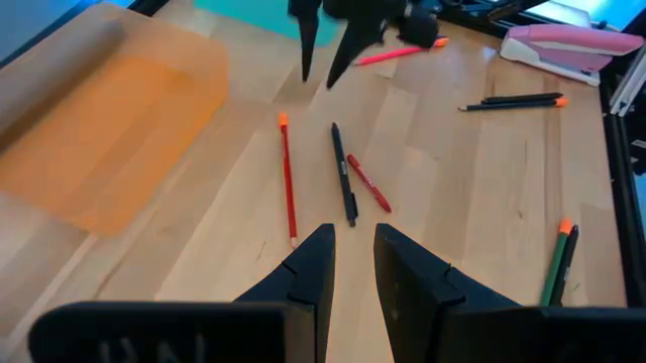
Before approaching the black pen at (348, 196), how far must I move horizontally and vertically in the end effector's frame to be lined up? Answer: Aligning the claw with the black pen at (348, 196) in the gripper's frame takes 1.5 centimetres to the right and 8.6 centimetres down.
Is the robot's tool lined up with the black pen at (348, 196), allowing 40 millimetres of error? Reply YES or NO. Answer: NO
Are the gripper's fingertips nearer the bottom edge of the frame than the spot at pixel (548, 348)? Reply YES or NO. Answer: NO.
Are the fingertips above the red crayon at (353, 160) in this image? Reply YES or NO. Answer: NO.
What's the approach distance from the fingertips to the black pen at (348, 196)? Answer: Something like 25.5 centimetres.
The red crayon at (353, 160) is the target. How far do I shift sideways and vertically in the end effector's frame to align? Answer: You'd move 2.3 centimetres to the right and 5.5 centimetres down.
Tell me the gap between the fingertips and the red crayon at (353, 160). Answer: My estimate: 30.2 centimetres.
